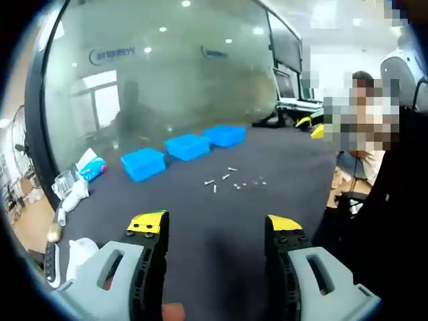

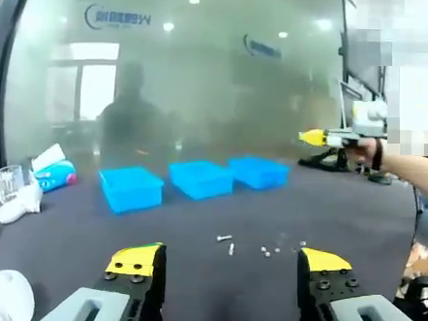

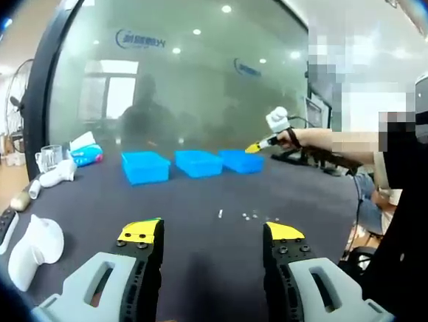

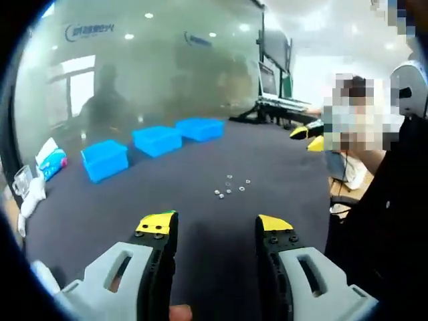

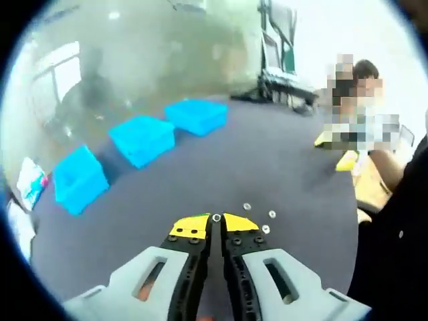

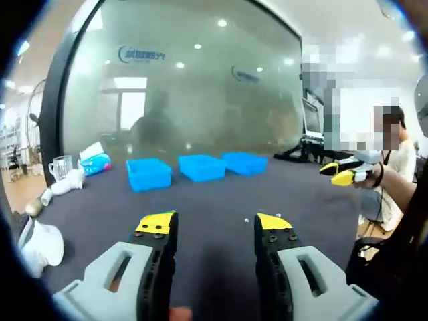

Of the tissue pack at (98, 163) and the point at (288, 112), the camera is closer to the tissue pack at (98, 163).
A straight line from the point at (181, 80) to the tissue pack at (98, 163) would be 20.6 in long.
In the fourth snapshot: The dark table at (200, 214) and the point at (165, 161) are 7.8 in apart.
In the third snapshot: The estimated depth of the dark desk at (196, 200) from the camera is 13.0 in.
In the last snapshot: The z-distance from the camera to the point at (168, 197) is 12.2 in.
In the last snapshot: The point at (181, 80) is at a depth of 23.9 in.
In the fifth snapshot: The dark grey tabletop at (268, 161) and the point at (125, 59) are 21.9 in apart.
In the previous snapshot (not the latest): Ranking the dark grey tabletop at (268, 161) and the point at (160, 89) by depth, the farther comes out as the point at (160, 89).
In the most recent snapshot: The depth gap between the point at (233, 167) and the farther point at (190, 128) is 5.4 in.
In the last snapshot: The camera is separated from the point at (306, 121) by 29.4 in.
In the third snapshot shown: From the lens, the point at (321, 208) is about 12.2 in away.
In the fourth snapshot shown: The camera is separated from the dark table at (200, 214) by 7.5 in.
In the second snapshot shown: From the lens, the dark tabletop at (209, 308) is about 6.7 in away.
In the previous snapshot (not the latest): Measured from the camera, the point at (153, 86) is 19.1 in away.
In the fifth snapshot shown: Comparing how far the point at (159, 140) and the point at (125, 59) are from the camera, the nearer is the point at (159, 140).
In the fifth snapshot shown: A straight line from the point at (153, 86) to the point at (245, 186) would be 20.4 in long.
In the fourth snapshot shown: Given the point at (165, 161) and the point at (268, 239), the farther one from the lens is the point at (165, 161).
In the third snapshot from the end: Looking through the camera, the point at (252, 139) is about 20.0 in away.
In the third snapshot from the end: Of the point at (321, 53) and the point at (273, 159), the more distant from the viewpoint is the point at (321, 53).
